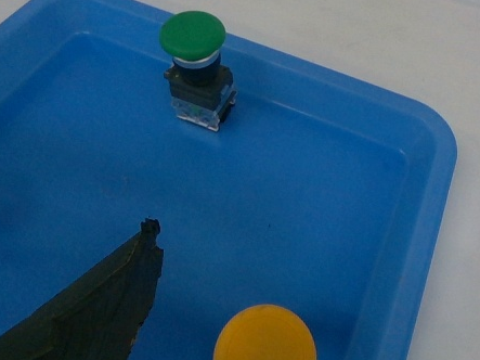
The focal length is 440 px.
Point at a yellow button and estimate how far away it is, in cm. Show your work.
Position in the image: (266, 351)
Edges: (213, 351), (315, 351)
Span in the image = 315 - 213 = 102 px
Real span ~ 3.7 cm
Depth = focal length * real span / span in the image = 440 * 3.7 / 102 = 16.0 cm
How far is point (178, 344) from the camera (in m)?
0.226
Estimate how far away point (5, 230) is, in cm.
25.2
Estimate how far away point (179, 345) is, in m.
0.225
